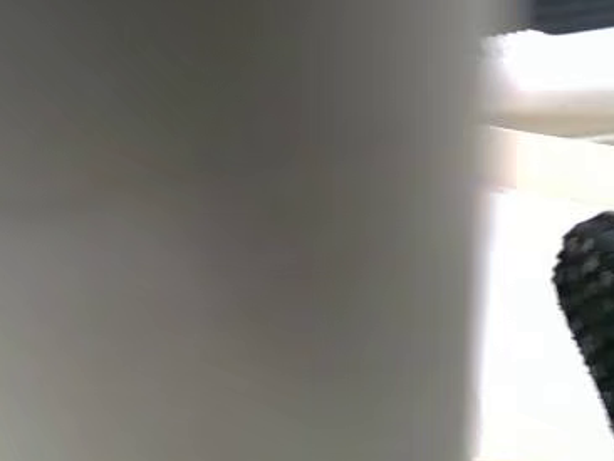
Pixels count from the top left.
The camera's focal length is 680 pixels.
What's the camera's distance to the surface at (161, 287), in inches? The camera is 2.3 inches from the surface at (161, 287).
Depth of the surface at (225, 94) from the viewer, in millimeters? Looks like 65 millimeters.
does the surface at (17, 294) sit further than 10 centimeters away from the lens no
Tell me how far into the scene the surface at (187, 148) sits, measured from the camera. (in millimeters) I'd estimate 66 millimeters.
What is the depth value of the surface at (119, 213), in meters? I'd estimate 0.067 meters.
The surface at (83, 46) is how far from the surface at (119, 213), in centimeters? Roughly 1.6 centimeters in a straight line.
